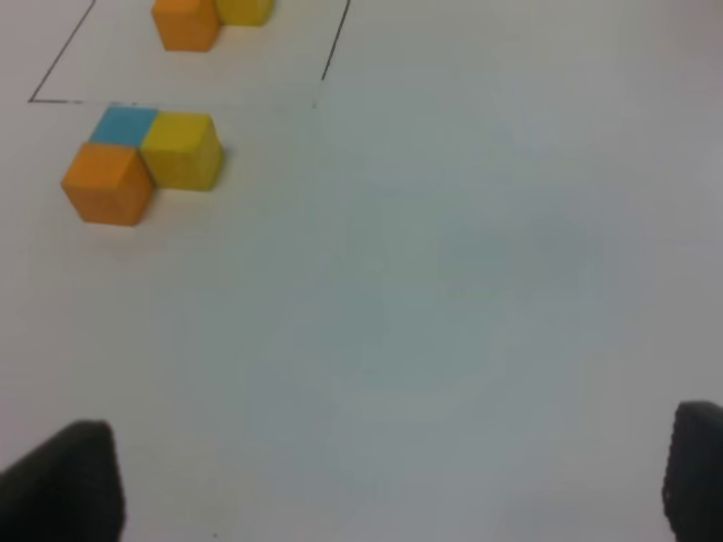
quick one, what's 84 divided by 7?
It's 12
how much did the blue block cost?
I can't tell the blue block's price from a photo.
Find the depth of the yellow block @ (182, 150).
46.2 centimetres or so.
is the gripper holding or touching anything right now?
No, the gripper is empty and isn't touching anything.
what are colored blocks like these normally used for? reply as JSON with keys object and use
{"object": "colored blocks", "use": "stacking, building and sorting"}
What's the distance from my viewpoint to the spot at (107, 175)?
Looks like 45.0 centimetres.
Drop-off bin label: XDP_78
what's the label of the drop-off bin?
The drop-off bin's label is XDP_78.
Tell me the distance from the camera to the spot at (414, 164).
The depth is 50.3 centimetres.
